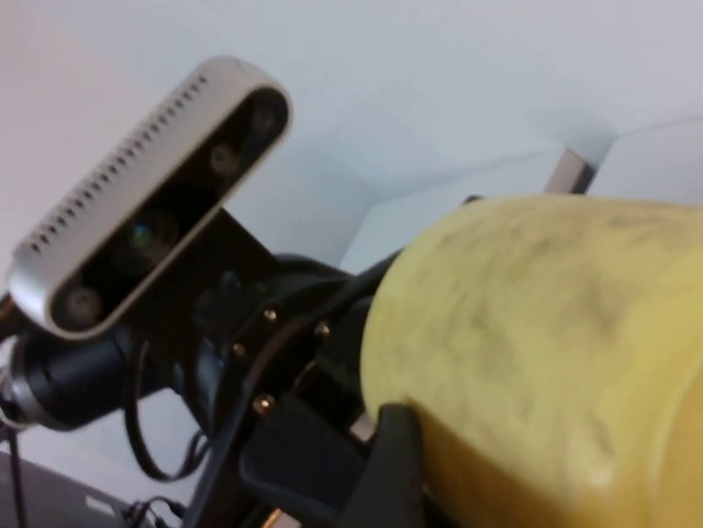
> Depth of the point at column 394, row 306 from the viewer?
12.1 cm
> depth from camera for the point at column 600, row 484
8.1 cm
> how far away is the point at column 325, row 452 from the camera in this shot
14.4 cm
